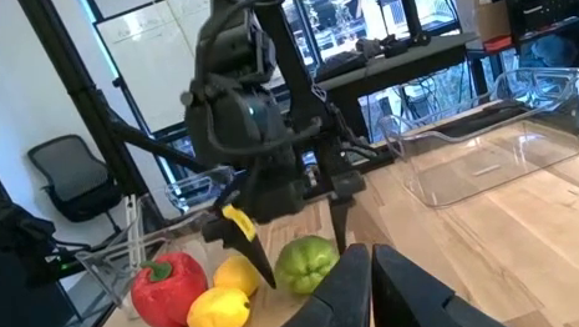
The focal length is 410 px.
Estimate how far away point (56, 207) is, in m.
3.38
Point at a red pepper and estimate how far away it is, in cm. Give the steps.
Position in the image: (171, 282)
Endpoints: (147, 324), (186, 254)
Span in pixels = √((186 − 147)² + (324 − 254)²) = 80 px
True span ≈ 8.4 cm
Distance from the camera = focal length × true span / span in pixels = 410 × 8.4 / 80 = 43.0 cm
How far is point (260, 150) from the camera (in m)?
0.36
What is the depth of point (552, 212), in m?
0.44
